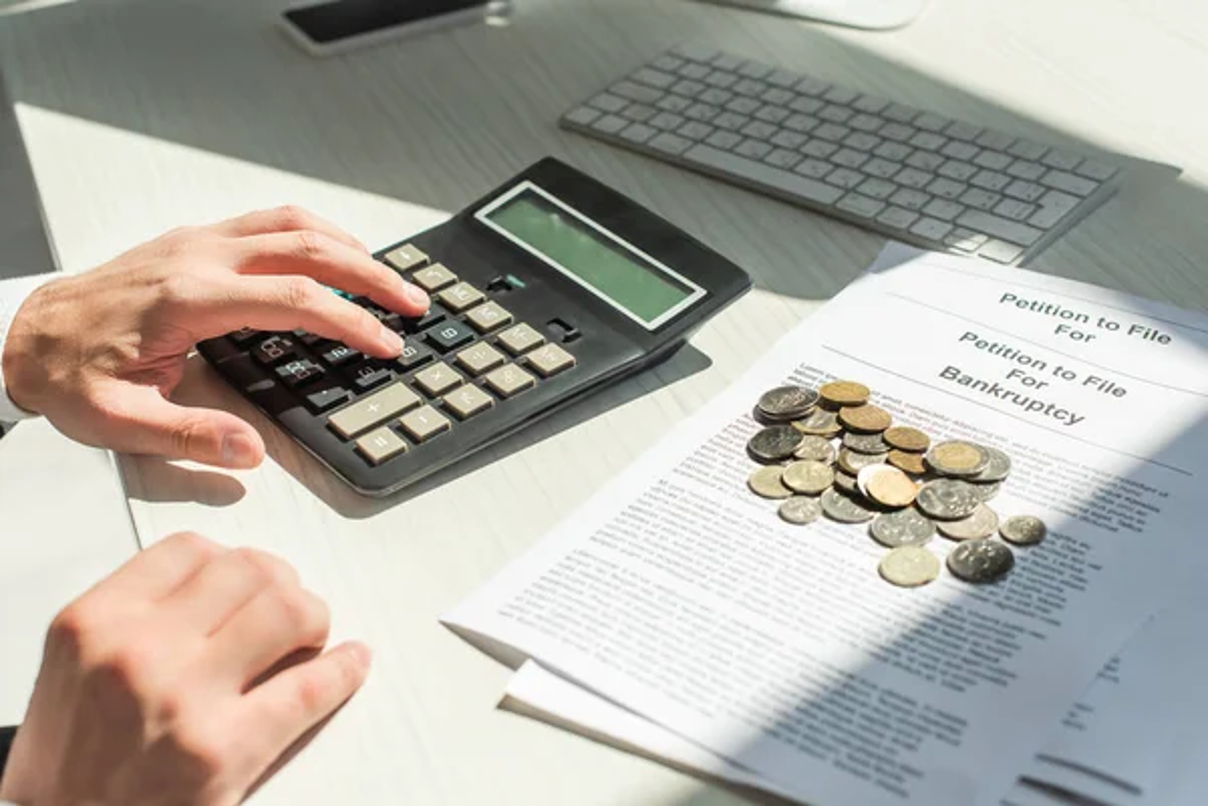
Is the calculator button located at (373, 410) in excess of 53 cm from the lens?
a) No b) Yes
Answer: b)
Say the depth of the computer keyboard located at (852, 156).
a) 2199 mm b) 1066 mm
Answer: b)
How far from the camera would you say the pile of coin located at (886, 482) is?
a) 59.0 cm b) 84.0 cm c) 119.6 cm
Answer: b)
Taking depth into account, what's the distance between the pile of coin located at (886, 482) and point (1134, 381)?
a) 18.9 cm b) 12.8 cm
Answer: b)
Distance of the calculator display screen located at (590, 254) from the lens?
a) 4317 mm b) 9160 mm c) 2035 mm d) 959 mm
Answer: d)
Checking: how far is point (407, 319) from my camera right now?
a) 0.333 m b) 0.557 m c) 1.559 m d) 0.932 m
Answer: d)
